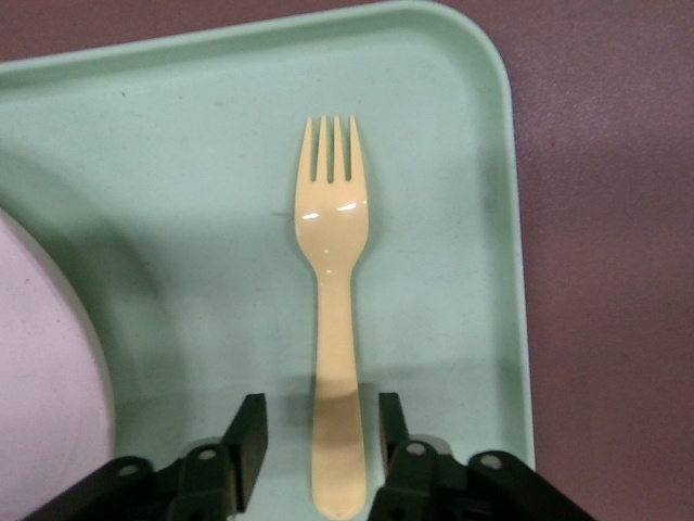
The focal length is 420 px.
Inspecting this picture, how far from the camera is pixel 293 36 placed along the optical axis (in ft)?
0.46

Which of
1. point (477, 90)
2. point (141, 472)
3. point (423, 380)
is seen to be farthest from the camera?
point (423, 380)

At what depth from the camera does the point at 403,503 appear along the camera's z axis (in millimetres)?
87

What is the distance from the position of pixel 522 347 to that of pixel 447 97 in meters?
0.09

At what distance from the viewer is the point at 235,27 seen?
5.33 inches

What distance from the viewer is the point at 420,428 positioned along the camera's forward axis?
166mm

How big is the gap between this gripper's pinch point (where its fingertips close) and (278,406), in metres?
0.02

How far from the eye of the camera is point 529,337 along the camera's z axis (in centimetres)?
16.3

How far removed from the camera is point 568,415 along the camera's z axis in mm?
168

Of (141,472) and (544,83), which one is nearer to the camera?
(141,472)

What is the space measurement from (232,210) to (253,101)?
1.54 inches

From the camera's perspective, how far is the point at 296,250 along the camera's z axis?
6.13 inches

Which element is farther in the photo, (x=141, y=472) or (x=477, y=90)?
(x=477, y=90)

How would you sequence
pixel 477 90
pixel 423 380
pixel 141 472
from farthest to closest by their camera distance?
pixel 423 380
pixel 477 90
pixel 141 472

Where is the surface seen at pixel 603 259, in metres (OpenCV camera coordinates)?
(0.096, -0.001, 0.157)

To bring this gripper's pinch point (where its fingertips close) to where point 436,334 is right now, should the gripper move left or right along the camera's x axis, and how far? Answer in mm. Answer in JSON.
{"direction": "right", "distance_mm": 44}

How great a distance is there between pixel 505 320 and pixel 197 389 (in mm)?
122

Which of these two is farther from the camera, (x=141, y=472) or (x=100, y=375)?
(x=100, y=375)

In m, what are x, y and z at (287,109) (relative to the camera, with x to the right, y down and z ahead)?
(-0.022, -0.054, 0.147)

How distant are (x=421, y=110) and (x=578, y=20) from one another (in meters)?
0.06

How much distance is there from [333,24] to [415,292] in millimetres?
96

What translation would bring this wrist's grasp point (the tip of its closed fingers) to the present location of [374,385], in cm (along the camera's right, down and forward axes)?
(2.1, -1.2, 0.0)

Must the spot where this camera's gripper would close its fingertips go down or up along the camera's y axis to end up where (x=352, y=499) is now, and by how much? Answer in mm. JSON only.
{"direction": "down", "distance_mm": 32}

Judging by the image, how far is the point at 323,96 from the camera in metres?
0.15

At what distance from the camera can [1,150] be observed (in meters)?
0.15

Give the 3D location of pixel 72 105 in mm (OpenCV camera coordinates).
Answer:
(-100, -56, 149)

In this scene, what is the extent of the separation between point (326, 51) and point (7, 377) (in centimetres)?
17.2
